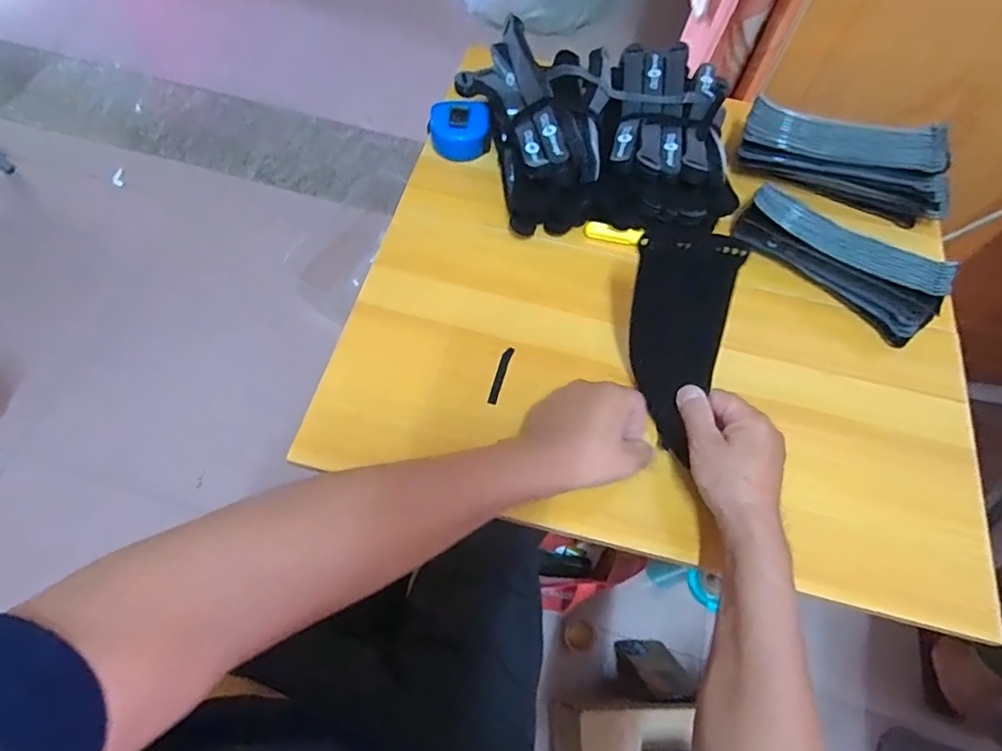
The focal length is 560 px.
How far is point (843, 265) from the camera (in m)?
0.553
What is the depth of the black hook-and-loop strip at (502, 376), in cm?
52.5
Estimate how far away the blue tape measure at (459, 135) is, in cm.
64.3
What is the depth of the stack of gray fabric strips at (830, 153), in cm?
62.4
